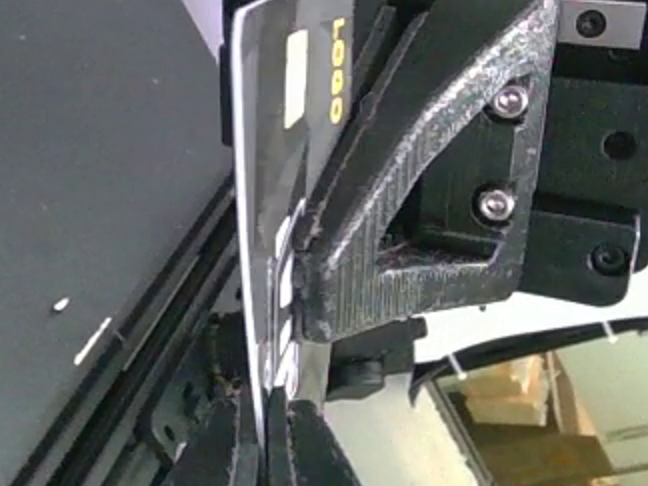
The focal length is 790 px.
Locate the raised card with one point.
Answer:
[307,109]

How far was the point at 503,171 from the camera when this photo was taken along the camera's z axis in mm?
151

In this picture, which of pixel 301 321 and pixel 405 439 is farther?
pixel 405 439

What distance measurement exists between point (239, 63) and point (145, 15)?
0.571 metres

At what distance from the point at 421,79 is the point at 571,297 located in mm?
71

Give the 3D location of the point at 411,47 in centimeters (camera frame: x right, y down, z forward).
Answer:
(1.4, -3.3, 13.0)

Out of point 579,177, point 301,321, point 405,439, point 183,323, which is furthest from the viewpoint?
point 405,439

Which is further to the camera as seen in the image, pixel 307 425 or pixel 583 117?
pixel 583 117

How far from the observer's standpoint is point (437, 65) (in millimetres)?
127

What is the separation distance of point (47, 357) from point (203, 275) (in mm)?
162

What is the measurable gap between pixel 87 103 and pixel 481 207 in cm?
41.7

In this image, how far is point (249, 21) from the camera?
0.087 meters

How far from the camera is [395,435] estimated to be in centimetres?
77.6

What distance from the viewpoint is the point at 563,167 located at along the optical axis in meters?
0.174

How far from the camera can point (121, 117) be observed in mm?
544

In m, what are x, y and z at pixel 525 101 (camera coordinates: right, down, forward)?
(0.037, -0.026, 0.146)

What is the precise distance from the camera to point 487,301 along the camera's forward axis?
15.3 cm

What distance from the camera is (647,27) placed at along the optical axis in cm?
16.1
